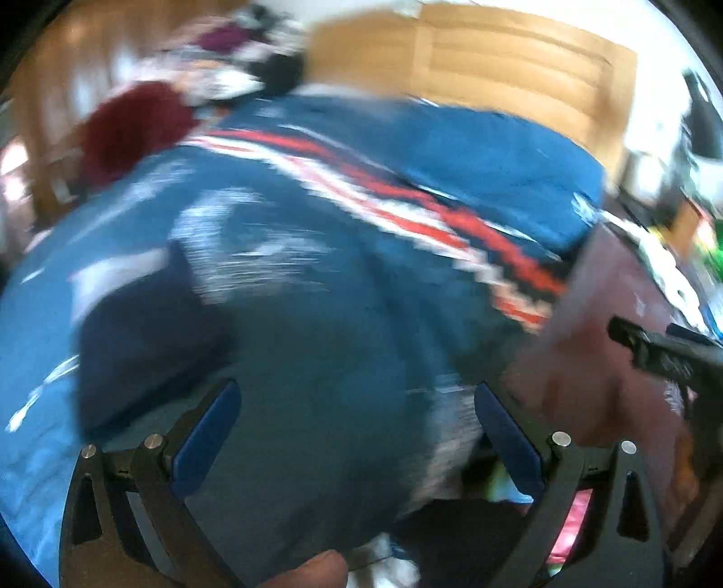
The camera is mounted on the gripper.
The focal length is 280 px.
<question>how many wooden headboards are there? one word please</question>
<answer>one</answer>
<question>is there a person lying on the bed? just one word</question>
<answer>no</answer>
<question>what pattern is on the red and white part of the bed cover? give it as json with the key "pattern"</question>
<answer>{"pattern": "stripes"}</answer>
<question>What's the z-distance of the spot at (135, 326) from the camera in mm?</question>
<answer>298 mm</answer>
